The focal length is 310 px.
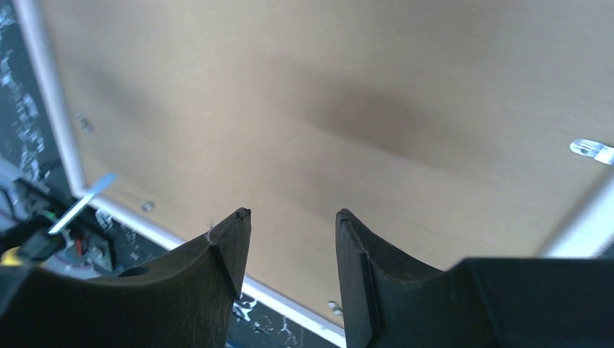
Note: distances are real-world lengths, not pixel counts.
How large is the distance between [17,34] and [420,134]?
396 mm

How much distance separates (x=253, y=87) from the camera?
0.206m

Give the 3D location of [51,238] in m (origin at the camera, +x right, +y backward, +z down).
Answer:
(-0.145, -0.176, 0.035)

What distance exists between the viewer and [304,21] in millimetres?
173

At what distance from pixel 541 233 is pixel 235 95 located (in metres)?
0.202

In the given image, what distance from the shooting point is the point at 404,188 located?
19.2cm

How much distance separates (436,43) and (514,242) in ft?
0.389

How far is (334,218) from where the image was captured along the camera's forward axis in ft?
0.744

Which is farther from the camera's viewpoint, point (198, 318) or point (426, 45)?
point (426, 45)

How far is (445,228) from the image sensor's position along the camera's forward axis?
0.192m

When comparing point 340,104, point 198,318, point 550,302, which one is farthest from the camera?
point 340,104

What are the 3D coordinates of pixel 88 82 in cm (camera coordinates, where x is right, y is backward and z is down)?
(-19.8, -28.1, -8.6)

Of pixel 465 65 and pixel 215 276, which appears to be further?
pixel 465 65

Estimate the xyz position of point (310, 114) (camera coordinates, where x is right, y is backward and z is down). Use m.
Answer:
(0.002, -0.197, -0.039)

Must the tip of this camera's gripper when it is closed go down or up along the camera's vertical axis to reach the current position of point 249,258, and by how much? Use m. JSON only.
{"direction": "down", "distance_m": 0.057}

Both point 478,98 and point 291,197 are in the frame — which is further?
point 291,197

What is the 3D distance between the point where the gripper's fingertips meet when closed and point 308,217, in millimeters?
88

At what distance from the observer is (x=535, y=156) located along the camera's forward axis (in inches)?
6.04

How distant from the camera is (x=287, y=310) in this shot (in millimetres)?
289

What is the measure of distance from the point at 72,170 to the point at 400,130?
355 millimetres

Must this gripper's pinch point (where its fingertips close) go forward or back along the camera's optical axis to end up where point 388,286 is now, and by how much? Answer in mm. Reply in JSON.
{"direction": "back", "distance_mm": 94}

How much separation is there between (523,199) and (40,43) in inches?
15.52

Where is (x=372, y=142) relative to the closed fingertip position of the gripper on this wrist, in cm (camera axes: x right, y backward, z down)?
(4.7, -3.8, -3.8)

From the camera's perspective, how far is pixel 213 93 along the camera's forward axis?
0.223 m

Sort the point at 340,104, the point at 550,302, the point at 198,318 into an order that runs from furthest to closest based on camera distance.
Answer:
the point at 340,104 > the point at 198,318 > the point at 550,302

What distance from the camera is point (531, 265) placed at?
0.111 ft

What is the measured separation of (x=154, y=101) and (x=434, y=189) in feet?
0.725
